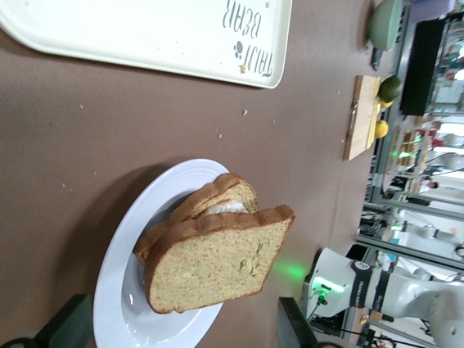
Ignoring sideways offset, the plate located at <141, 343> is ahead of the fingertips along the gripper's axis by 12 centimetres.
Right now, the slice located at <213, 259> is 13 centimetres from the gripper tips.
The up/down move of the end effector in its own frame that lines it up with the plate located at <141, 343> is 9 centimetres down.
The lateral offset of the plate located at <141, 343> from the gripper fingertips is 5 centimetres to the left.
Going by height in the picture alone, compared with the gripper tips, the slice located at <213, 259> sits higher.
